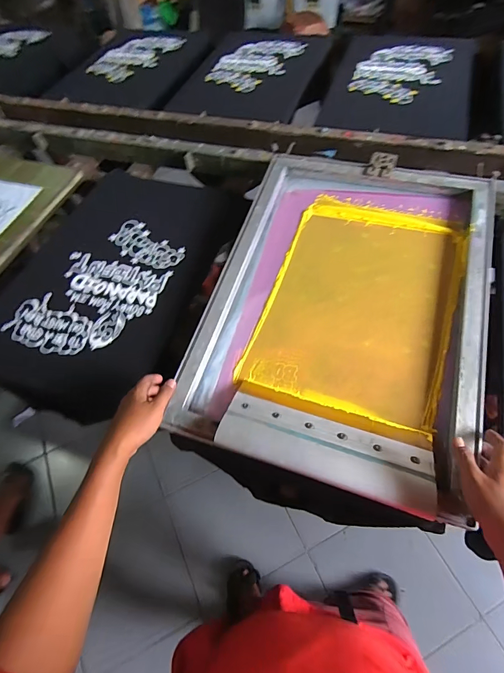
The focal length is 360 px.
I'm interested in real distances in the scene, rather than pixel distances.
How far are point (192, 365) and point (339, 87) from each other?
1017mm

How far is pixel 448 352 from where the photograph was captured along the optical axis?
0.593 m

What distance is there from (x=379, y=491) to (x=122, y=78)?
4.920 ft

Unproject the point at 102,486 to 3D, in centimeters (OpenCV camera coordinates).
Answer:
(-17.5, 17.5, 41.7)

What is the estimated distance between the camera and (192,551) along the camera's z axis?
4.285 feet

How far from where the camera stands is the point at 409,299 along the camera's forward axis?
0.651m

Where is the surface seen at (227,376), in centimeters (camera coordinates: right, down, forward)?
(-4.2, 6.8, 61.4)

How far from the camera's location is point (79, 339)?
68.8cm

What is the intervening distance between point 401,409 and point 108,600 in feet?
4.152

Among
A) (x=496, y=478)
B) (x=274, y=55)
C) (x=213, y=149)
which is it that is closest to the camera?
(x=496, y=478)

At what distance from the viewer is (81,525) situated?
1.271ft

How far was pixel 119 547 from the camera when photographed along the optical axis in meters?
1.299

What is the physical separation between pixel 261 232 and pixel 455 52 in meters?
1.006

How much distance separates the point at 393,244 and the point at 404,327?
0.633ft

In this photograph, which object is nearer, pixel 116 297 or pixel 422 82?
pixel 116 297

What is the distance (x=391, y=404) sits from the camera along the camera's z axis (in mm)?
565

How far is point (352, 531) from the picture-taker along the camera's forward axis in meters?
1.263

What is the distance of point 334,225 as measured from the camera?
0.748m

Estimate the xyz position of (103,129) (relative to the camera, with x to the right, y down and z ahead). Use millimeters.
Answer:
(-418, -583, 1006)

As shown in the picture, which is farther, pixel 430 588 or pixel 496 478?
pixel 430 588

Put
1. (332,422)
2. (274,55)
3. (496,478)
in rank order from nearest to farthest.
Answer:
1. (496,478)
2. (332,422)
3. (274,55)

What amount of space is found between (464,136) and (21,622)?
125.0 cm

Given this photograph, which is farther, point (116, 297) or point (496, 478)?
point (116, 297)
